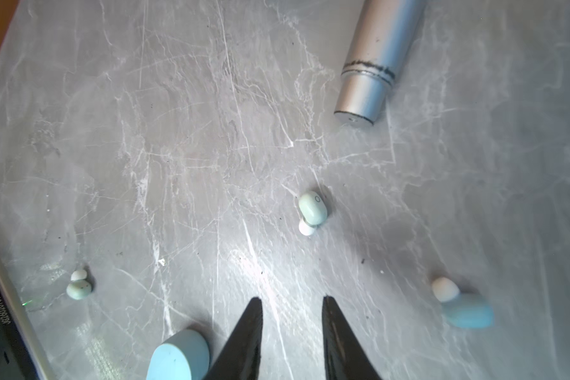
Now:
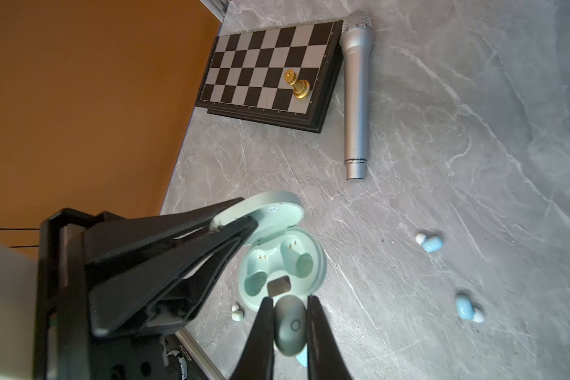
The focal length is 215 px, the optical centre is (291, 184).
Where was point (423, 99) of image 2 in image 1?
out of view
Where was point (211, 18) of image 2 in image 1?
out of view
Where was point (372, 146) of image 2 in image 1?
[413, 56]
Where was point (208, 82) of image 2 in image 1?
out of view
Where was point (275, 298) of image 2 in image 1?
moved
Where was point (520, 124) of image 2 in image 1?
out of view
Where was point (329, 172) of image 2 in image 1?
[301, 86]
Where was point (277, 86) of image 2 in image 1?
out of view
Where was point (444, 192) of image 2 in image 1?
[533, 213]
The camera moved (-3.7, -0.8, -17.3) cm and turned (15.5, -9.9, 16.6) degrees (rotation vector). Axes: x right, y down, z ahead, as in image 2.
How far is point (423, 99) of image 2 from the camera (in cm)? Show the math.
In image 1: out of view, so can't triangulate
Depth ≈ 28.9 cm
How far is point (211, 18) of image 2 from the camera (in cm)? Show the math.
In image 1: out of view, so can't triangulate
Depth ≈ 60.2 cm
